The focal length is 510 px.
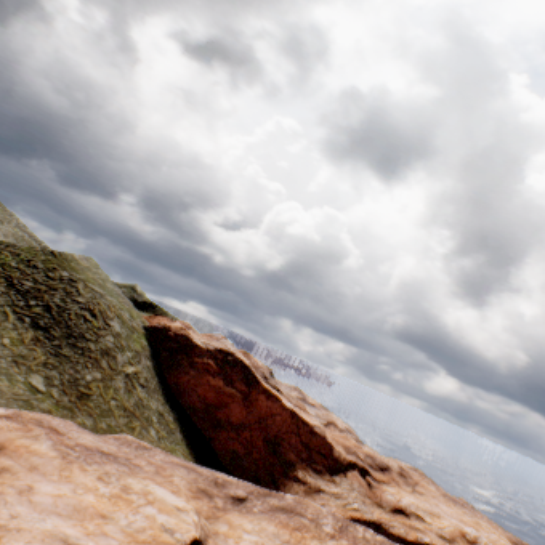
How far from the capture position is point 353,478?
55210 mm

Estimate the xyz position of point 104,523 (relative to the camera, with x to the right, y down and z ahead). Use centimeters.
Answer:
(-732, 1100, 2517)

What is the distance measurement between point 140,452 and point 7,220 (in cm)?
5429

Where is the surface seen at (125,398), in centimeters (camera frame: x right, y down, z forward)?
(-1114, 946, 4243)

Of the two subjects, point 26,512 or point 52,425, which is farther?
point 52,425

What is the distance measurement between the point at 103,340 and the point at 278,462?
19.5 metres

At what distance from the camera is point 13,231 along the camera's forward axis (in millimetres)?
74729

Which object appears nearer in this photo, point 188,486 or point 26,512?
point 26,512

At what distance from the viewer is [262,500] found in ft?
120

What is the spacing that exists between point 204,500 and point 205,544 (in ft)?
14.1

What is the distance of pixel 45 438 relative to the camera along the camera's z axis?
98.1 feet

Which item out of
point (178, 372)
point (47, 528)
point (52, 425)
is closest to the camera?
point (47, 528)

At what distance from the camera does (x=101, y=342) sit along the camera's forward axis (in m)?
44.5

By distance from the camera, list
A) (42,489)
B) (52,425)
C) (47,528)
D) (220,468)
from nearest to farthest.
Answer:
(47,528) → (42,489) → (52,425) → (220,468)

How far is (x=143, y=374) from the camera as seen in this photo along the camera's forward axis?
47.0 metres

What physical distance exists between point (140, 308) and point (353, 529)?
42661 mm

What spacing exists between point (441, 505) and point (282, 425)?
77.5 ft

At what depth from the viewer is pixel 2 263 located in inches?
1787

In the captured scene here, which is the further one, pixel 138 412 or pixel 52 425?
pixel 138 412

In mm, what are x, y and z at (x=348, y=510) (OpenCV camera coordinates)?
(7157, 21071, 48636)

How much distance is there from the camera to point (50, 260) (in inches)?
1907

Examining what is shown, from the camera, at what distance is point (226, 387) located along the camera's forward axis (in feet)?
170

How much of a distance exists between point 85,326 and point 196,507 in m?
18.8
